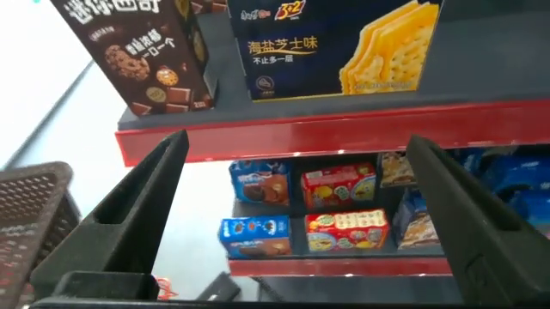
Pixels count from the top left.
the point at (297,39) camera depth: 8.8 inches
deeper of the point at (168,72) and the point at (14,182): the point at (14,182)
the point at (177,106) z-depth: 10.6 inches
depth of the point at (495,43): 11.2 inches
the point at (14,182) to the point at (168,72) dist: 10.7 inches
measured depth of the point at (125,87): 10.0 inches
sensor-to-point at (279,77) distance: 9.8 inches
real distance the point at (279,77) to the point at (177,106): 4.0 inches
